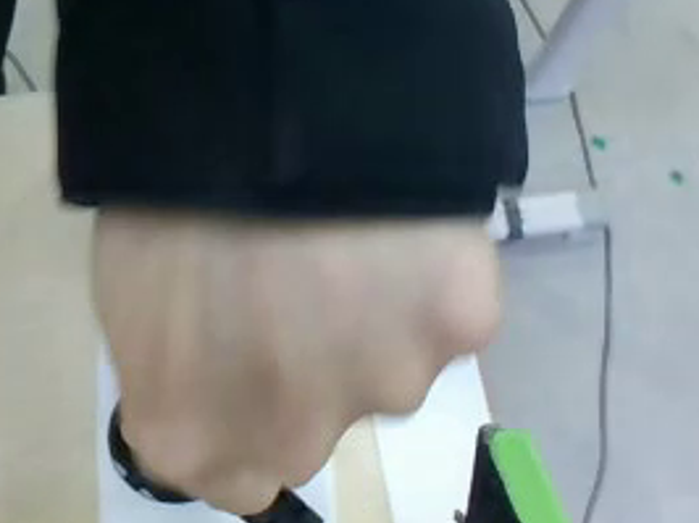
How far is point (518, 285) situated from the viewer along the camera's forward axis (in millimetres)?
1393

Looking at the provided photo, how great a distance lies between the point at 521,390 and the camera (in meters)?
1.344

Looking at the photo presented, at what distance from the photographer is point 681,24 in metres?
1.592

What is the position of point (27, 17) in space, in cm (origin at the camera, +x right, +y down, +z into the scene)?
(-50.8, -39.1, 142.1)

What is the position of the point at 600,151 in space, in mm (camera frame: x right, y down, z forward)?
(404, -170, 1482)

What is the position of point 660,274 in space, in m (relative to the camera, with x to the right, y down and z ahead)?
(0.486, 0.025, 1.430)

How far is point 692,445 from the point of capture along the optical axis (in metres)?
1.352

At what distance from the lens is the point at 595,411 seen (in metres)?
1.348

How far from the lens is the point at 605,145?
4.882 feet

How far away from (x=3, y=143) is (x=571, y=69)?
2.187 ft

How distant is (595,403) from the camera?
4.432 ft

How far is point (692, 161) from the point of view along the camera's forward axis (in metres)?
1.505

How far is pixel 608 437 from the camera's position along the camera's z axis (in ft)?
4.387

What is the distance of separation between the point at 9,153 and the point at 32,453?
0.109 metres
